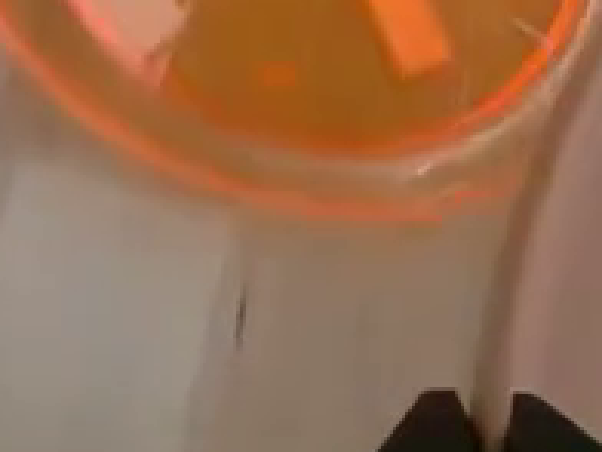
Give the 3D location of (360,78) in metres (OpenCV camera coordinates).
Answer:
(0.013, -0.030, 0.205)

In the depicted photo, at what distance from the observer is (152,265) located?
0.187 metres

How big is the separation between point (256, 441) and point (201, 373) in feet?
0.053

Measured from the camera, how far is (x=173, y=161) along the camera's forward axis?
19.2 cm

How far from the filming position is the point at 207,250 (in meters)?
0.190

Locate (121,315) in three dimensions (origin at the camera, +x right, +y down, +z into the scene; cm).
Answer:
(-3.2, 1.6, 18.4)

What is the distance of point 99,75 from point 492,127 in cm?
8.1

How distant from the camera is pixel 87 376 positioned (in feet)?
0.591

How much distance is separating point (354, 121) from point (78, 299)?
0.065 meters

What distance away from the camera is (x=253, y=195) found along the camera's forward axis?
0.638 ft

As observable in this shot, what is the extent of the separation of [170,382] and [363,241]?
0.153 ft

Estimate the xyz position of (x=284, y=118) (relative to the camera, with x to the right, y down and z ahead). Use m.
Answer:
(-0.003, -0.021, 0.199)

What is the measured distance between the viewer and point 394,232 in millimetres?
200

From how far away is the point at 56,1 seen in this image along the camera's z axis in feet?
0.637

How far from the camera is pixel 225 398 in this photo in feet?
0.605

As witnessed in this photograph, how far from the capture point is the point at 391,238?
199mm

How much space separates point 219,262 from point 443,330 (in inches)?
1.83
